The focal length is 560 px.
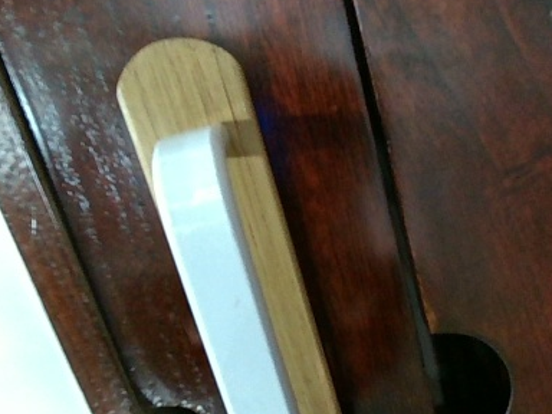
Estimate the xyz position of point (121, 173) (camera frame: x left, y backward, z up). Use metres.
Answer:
(0.038, -0.144, 0.008)

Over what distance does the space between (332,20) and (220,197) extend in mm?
54

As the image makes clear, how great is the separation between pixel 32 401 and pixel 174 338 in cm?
4.3

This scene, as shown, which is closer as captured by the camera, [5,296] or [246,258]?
[246,258]

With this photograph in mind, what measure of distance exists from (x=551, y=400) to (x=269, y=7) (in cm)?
13.3

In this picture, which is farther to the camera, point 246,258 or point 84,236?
point 84,236

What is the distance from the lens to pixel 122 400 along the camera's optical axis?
15.5 centimetres

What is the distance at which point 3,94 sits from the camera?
141 millimetres

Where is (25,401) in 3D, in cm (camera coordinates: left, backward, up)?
(6.8, -15.6, -5.4)

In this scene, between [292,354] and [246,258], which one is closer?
[246,258]

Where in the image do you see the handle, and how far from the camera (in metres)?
(237, 370), 0.117 metres

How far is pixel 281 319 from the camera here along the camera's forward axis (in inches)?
5.37

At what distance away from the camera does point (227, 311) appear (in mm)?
115

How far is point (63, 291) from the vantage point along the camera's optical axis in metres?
0.150

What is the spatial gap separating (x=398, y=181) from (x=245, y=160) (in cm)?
3.9

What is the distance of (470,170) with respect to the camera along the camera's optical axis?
14.1 centimetres

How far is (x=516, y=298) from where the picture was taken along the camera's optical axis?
0.482 feet

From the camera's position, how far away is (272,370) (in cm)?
11.6
